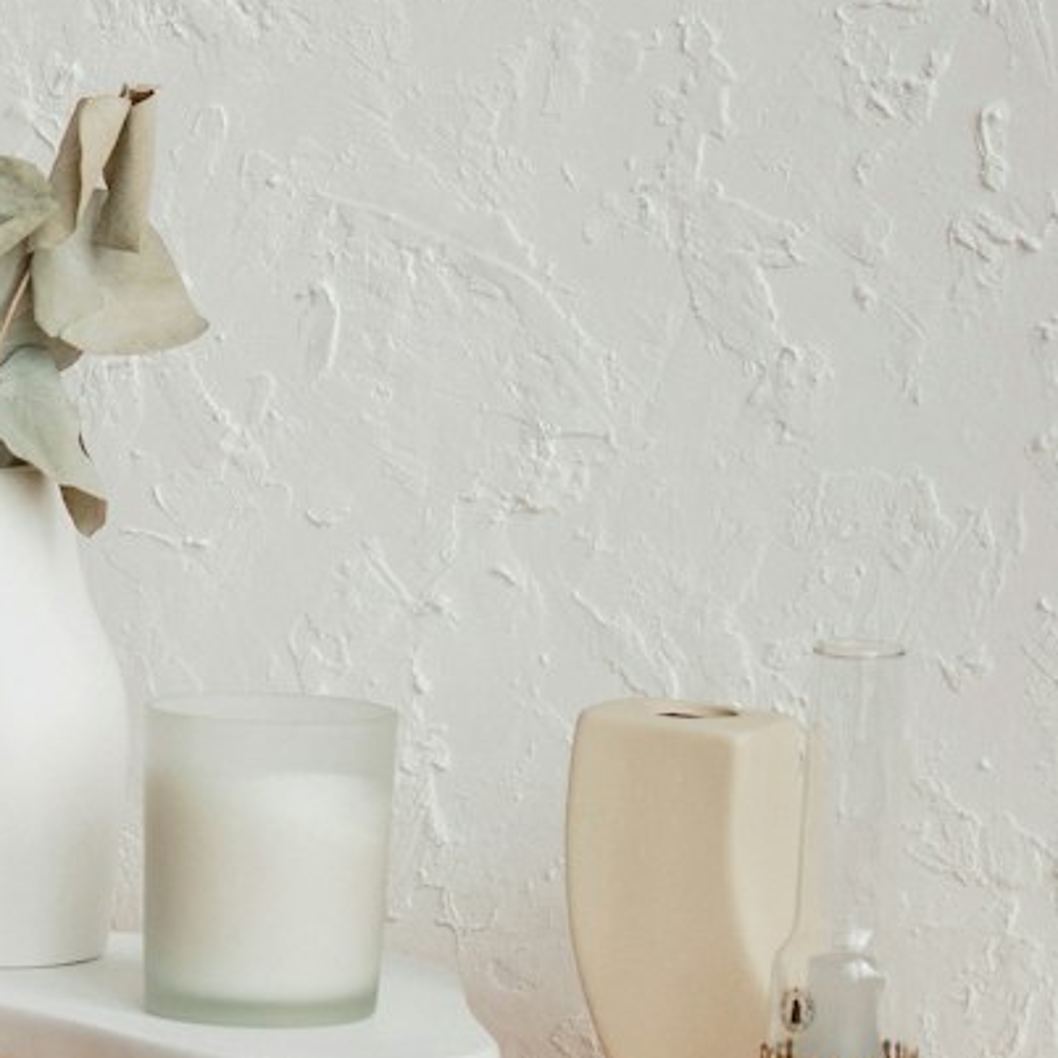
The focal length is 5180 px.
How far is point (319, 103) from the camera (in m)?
1.515
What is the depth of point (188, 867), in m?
1.341
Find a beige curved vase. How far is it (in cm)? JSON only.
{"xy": [711, 969], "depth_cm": 136.1}
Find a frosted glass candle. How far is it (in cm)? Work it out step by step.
Position in the image: (267, 859)
Endpoints: (253, 1027), (277, 698)
Size in pixels = sqrt((277 - 253)^2 + (1027 - 698)^2) = 330 px
Actual size: about 8.5 cm
Distance = focal length * actual size / size in pixels = 5180 * 8.5 / 330 = 133.4 cm
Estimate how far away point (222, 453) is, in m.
1.522
